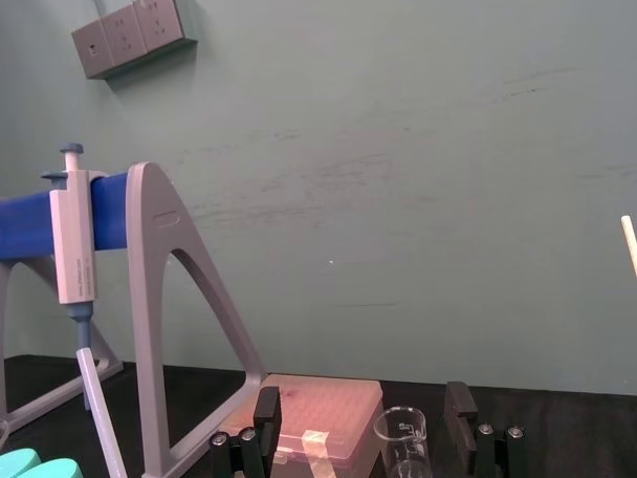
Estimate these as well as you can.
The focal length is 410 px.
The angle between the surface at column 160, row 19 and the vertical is 0 degrees.
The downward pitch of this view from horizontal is 12 degrees.
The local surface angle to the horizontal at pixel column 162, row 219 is 89 degrees.
